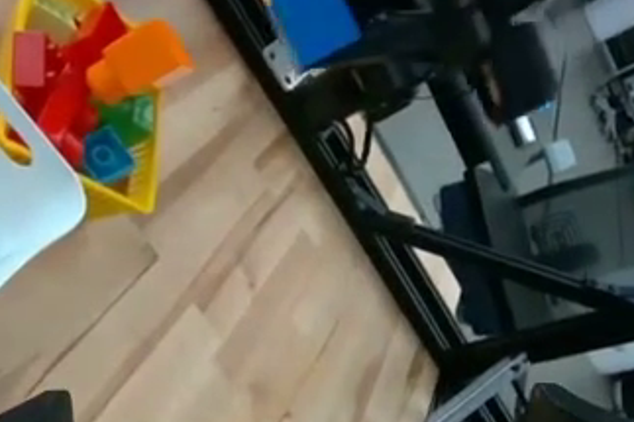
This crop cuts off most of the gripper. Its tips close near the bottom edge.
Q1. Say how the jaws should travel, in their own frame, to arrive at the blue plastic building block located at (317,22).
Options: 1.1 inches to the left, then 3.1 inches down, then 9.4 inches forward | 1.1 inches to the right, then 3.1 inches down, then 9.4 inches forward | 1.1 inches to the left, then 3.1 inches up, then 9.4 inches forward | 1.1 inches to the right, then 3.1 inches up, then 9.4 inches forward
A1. 1.1 inches to the right, then 3.1 inches up, then 9.4 inches forward

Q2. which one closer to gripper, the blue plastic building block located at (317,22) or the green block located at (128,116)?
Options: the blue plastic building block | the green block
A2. the blue plastic building block

